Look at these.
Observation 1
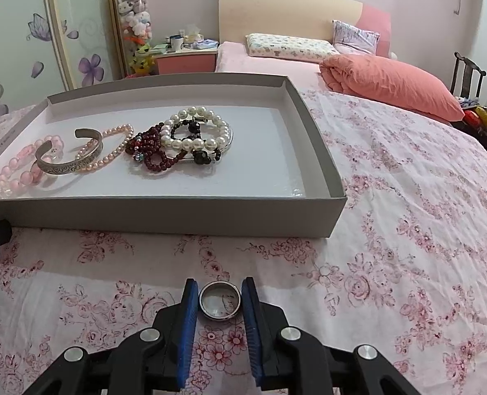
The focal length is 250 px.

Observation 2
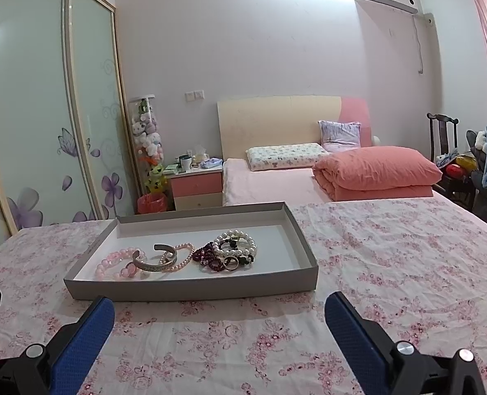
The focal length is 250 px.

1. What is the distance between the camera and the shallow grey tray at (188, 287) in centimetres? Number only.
26.3
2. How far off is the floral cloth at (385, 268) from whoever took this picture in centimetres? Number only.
29.8
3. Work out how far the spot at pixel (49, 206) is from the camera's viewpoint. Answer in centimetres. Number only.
108.1
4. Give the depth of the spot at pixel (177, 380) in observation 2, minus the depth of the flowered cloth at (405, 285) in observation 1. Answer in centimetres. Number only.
4.3
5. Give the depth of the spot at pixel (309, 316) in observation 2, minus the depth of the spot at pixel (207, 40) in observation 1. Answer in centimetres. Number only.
-148.9
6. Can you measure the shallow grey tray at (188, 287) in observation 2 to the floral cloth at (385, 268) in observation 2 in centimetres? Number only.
25.9
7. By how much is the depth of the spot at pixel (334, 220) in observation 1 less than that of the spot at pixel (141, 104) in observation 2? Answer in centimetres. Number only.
188.7
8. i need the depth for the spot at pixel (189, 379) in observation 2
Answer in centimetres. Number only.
17.3
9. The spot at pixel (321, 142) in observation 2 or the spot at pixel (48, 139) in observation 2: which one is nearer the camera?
spot at pixel (48, 139) in observation 2
